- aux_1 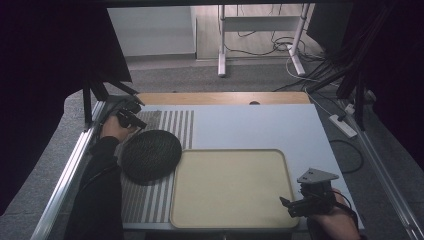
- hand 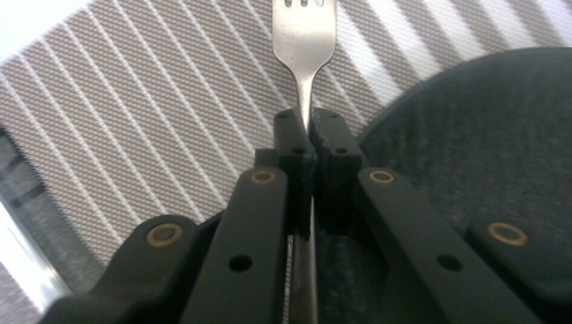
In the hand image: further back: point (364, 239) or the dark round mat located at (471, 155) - The dark round mat located at (471, 155).
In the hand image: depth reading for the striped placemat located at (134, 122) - 13.4 centimetres.
